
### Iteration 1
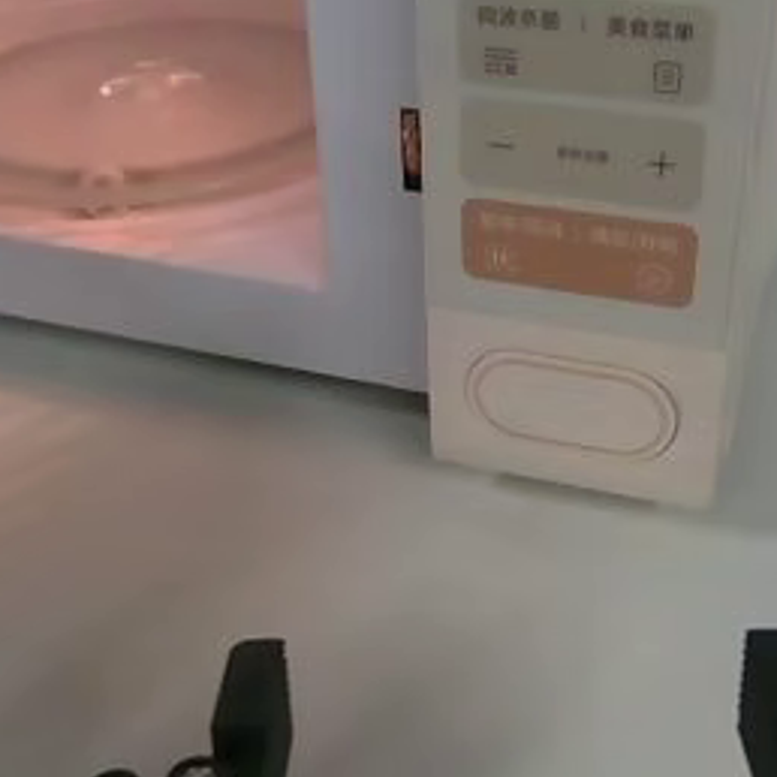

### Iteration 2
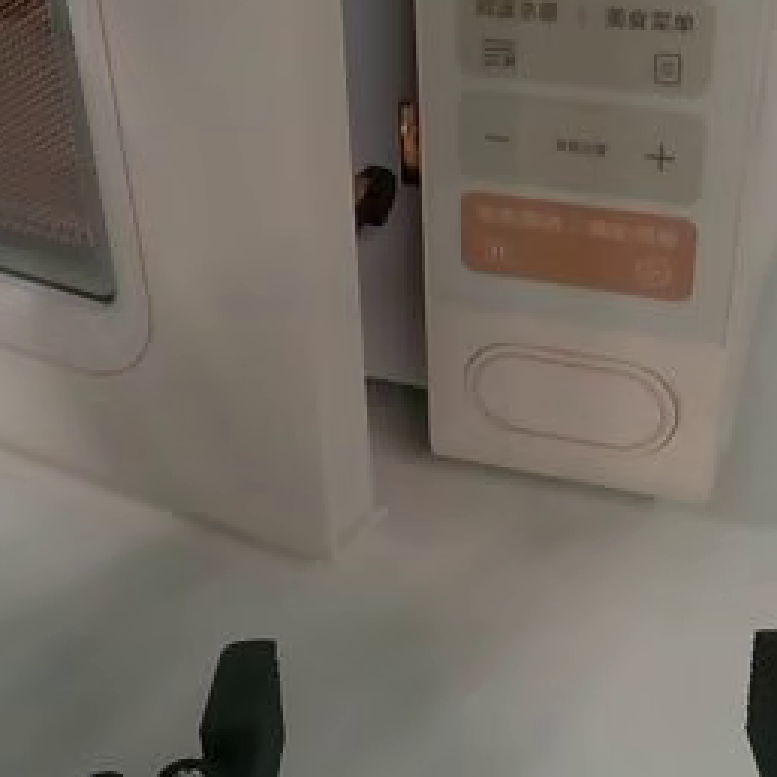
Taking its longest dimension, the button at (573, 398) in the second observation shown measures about six centimetres.
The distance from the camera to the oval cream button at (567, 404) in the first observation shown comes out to thirty-two centimetres.
